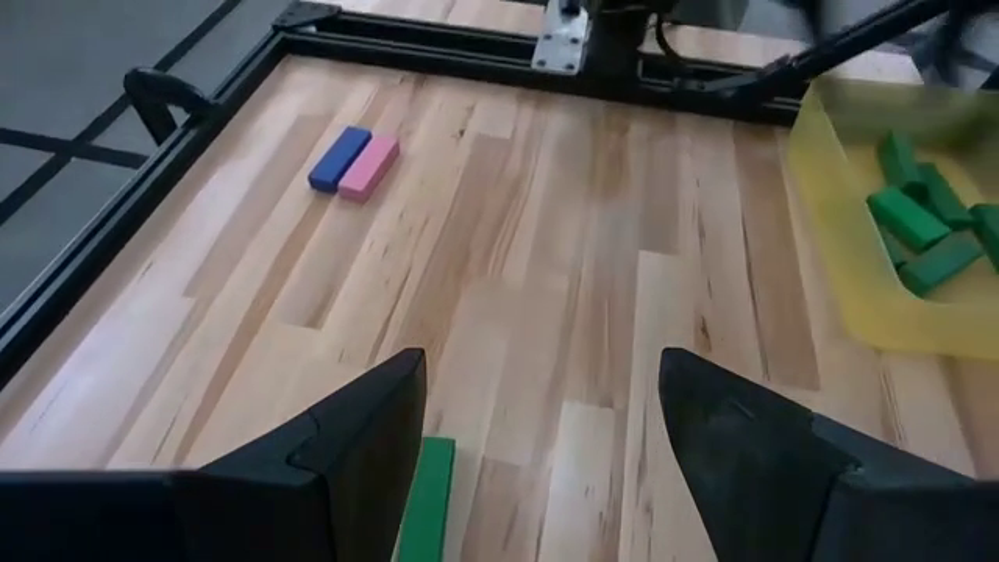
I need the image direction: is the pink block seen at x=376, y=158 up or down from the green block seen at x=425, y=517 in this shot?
up
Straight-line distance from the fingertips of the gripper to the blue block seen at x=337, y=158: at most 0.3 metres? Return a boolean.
false
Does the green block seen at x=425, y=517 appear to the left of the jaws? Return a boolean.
true
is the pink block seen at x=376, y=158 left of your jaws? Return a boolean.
true
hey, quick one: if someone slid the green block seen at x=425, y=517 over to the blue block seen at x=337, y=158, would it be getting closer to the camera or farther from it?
farther
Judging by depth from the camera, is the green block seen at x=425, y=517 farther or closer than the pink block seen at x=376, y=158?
closer
